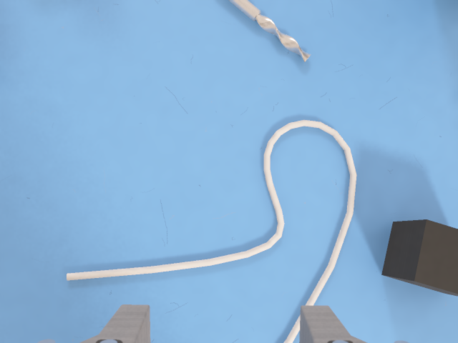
1. The drill bit is the target. How far do I shift sideways and vertically to align?
2.7 centimetres to the right / 11.7 centimetres up.
2. Is the block inside 7 centimetres of the manipulator's finger tips?
Nope.
3. Quick one: lateral offset from the jaws to point (91, 107)?
7.7 centimetres to the left.
